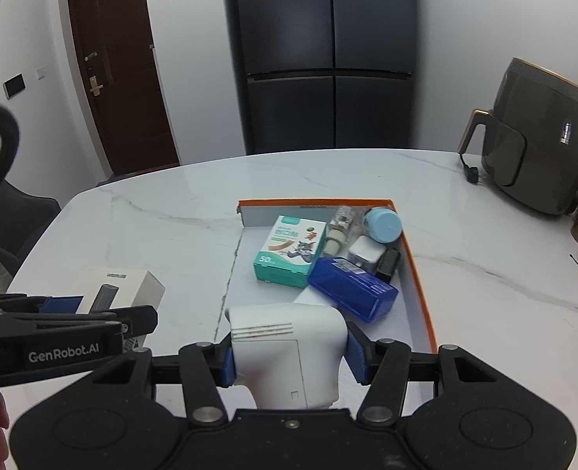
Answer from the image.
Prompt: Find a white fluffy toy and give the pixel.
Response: I can't answer that: there isn't a white fluffy toy in the photo.

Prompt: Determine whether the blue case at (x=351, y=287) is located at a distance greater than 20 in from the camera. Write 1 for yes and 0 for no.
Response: 0

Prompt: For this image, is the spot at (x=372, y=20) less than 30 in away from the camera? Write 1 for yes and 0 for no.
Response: 0

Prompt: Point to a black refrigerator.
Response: (x=326, y=69)

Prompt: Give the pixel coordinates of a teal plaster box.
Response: (x=289, y=250)

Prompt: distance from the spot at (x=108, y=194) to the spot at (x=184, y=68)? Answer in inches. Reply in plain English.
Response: In the real scene, the spot at (x=108, y=194) and the spot at (x=184, y=68) are separated by 32.4 in, point to point.

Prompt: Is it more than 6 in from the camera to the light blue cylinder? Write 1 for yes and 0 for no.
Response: 1

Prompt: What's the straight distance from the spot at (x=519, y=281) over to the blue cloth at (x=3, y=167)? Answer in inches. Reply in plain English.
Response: No blue cloth in view, so I can't say.

